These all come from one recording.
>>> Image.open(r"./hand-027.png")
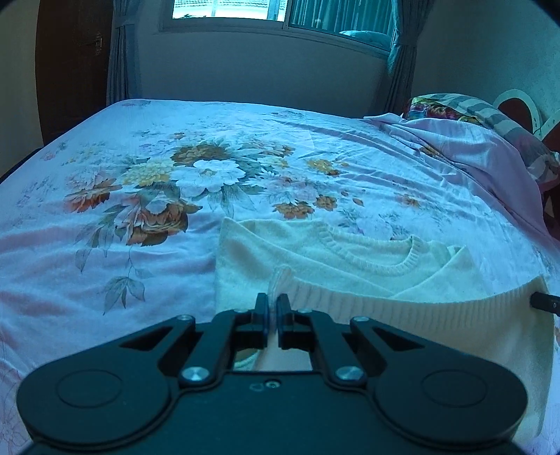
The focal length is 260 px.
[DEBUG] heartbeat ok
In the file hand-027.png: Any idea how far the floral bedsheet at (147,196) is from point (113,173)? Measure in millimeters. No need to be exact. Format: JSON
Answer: {"value_mm": 140}
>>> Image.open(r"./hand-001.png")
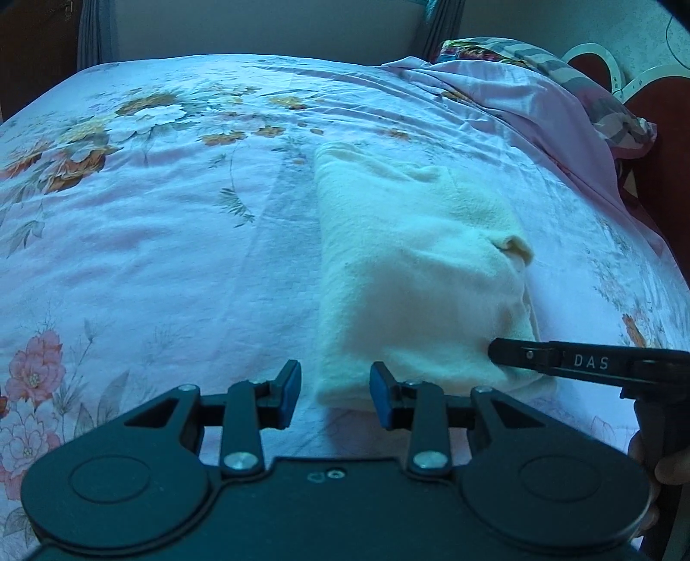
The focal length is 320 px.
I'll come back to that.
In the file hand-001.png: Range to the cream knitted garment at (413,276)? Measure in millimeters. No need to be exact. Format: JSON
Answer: {"value_mm": 183}
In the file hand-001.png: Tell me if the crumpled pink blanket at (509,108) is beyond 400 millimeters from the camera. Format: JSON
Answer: {"value": true}
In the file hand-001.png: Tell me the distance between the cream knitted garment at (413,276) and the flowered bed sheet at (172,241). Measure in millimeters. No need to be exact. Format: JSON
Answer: {"value_mm": 188}
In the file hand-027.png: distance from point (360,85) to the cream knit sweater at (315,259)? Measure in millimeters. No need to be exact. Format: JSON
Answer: {"value_mm": 1726}
